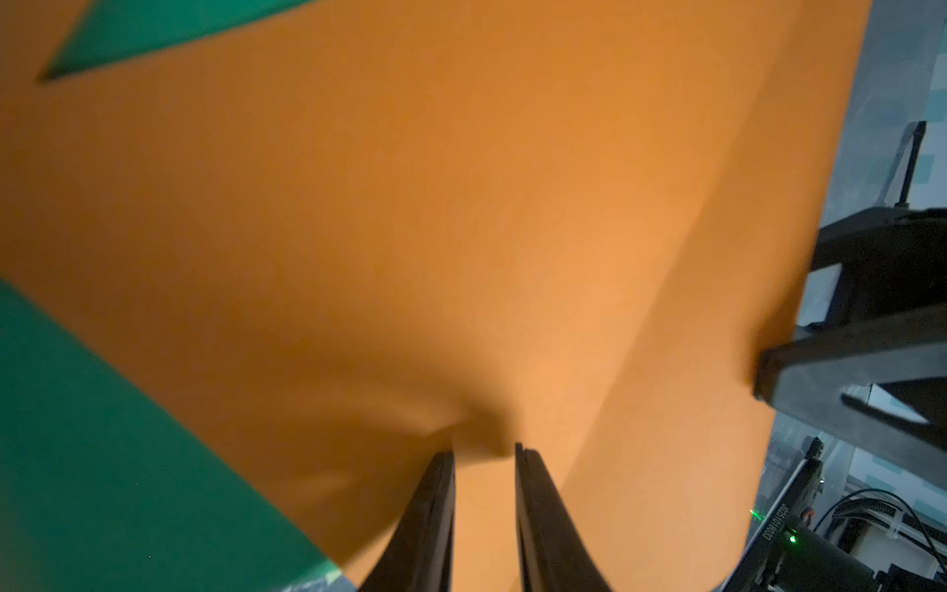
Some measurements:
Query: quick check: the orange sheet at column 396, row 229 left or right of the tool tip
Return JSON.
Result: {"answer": "left"}
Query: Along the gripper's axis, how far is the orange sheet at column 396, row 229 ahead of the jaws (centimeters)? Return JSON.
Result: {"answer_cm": 0.8}
